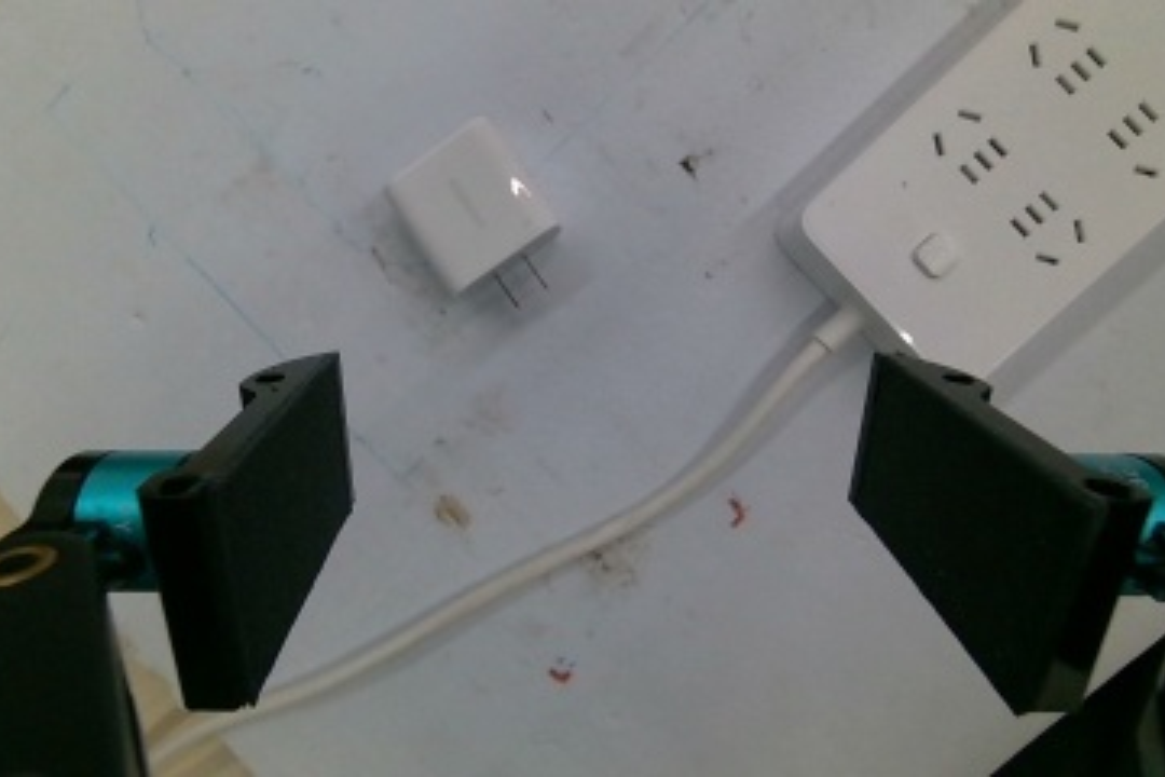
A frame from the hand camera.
From this photo, how wide is the small white plug adapter? -> Something like 4.4 cm.
depth from camera for the small white plug adapter -> It's about 25.3 cm away.
Based on this photo, what's the distance between the small white plug adapter @ (474,202) and the white power strip @ (1037,179)? -> Estimated: 19.2 cm.
